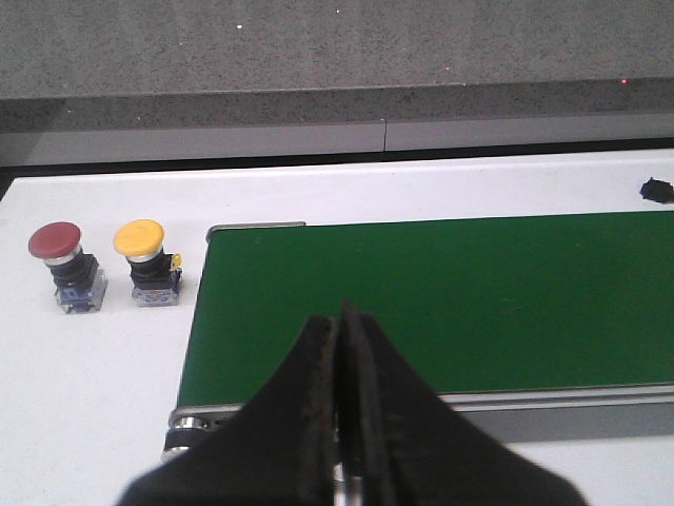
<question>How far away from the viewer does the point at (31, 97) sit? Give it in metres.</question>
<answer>0.514 metres</answer>
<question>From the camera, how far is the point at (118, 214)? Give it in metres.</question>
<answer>0.532 metres</answer>
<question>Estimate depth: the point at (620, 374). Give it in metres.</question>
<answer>0.322 metres</answer>
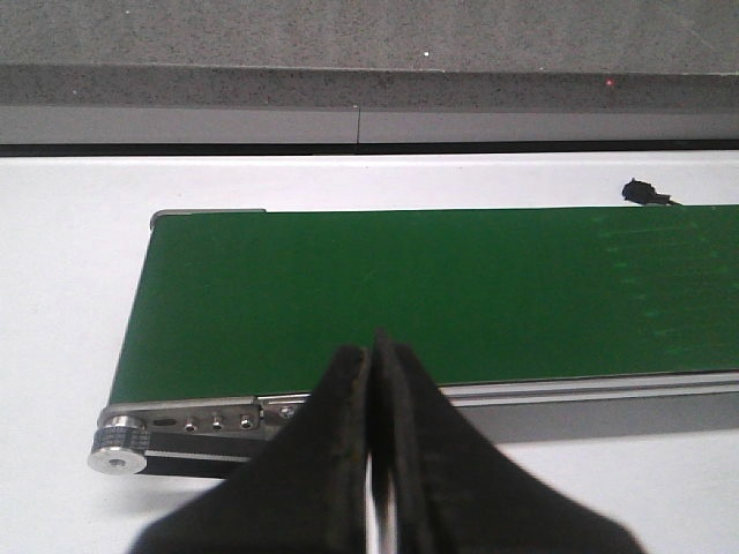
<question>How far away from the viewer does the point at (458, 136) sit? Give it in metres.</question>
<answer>0.595 metres</answer>
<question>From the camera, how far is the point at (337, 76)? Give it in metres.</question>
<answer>0.522 metres</answer>
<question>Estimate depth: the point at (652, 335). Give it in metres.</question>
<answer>0.355 metres</answer>
